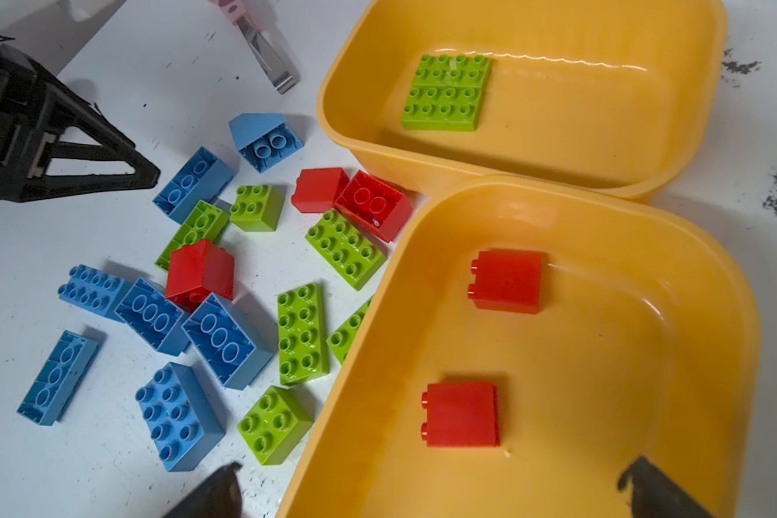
Q: From the camera's view, which side of the gripper is the blue brick at 179,417 not on, left or right? Format: JSON
A: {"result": "right"}
Q: Reading the image from its top edge downward, does the square green brick at 253,215 come before the green lego at 277,422? Format: JSON
A: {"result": "yes"}
